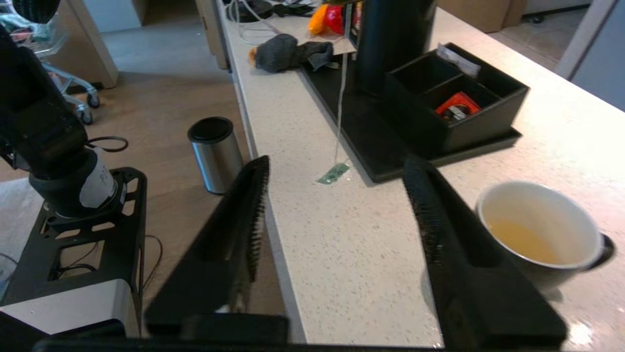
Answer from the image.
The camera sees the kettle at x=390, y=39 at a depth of 0.501m.
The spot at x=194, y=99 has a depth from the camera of 2.191m.
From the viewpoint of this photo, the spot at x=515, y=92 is 0.406m away.
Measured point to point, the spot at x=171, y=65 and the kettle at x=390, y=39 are 2.581m apart.
